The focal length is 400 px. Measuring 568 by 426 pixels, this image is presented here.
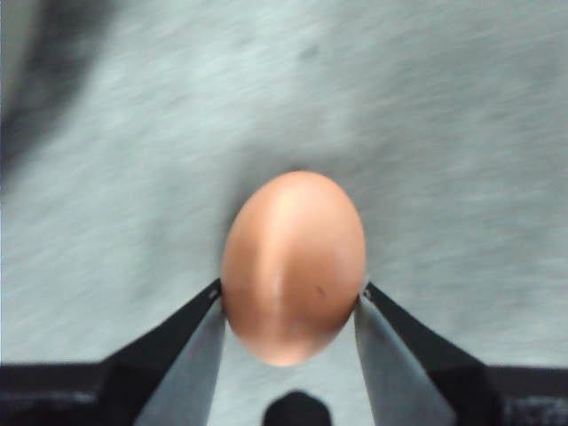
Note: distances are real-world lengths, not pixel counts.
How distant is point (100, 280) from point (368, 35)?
135 millimetres

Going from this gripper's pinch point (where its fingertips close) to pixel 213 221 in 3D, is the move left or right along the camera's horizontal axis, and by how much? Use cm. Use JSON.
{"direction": "left", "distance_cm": 2.9}

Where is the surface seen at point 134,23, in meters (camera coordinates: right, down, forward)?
(-0.059, -0.071, 0.152)

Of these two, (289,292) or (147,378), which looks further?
(289,292)

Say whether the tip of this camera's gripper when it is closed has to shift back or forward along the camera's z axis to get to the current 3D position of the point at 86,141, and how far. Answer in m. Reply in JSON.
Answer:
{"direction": "forward", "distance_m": 0.018}

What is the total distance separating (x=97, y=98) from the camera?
152mm

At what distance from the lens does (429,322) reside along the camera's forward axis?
0.147 meters

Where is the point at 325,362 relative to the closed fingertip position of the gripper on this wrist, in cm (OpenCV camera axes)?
(1.3, 2.9, 1.3)

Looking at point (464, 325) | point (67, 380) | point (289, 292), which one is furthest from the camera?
point (464, 325)

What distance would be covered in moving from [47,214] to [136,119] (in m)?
0.049

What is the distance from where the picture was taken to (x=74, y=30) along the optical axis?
15.3 centimetres

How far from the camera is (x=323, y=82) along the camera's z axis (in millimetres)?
149

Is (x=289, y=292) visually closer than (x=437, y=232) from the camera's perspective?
Yes

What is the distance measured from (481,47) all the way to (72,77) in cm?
15.3

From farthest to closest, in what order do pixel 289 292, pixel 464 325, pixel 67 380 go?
1. pixel 464 325
2. pixel 289 292
3. pixel 67 380

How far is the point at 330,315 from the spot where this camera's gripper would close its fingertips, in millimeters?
28

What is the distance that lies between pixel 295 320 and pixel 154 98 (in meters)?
0.100

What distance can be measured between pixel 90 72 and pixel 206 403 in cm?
12.5

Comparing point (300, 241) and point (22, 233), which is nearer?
point (300, 241)

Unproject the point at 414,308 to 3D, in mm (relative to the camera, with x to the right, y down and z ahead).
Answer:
(45, 35, 147)

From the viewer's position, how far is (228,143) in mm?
150

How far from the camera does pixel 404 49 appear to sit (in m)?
0.148

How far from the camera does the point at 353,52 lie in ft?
0.487

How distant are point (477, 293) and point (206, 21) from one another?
0.142 meters

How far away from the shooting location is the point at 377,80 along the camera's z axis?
148mm

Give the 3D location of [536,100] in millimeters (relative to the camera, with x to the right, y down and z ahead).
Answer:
(89, -40, 146)

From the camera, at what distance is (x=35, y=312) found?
0.152 m
